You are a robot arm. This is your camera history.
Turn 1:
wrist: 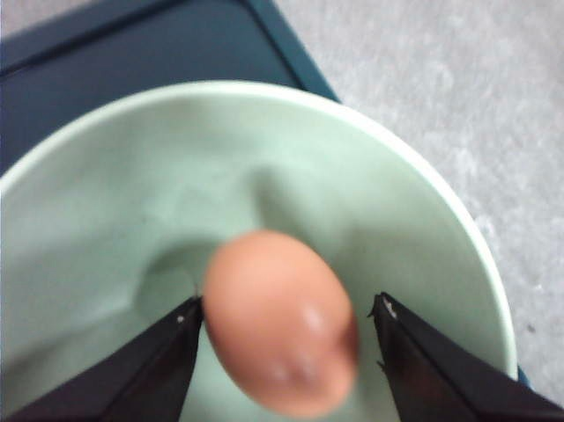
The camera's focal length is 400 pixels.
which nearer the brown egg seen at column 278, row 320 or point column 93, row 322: The brown egg seen at column 278, row 320.
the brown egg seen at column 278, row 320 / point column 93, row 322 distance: 6.9 centimetres.
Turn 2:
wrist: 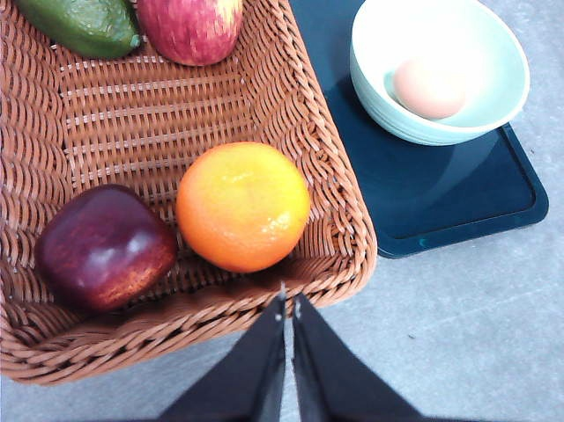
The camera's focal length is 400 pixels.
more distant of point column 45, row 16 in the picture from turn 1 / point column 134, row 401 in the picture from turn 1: Point column 45, row 16 in the picture from turn 1.
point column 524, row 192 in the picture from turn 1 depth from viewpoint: 17.8 centimetres.
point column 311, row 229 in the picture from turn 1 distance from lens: 14.9 centimetres.
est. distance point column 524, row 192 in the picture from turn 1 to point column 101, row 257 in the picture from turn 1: 17.3 centimetres.
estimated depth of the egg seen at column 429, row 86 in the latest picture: 34.1 centimetres.
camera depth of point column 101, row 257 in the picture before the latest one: 13.0 centimetres.
